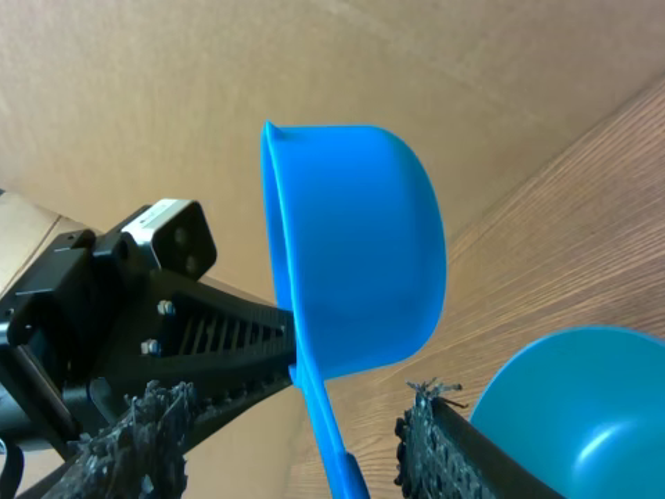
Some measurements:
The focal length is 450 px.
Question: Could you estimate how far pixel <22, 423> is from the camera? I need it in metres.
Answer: About 0.14 metres

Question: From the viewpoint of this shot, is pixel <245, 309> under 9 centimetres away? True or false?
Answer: False

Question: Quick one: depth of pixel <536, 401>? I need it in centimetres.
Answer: About 26 centimetres

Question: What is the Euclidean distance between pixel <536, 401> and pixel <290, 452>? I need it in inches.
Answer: About 31 inches

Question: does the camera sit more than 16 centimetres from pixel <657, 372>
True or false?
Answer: True

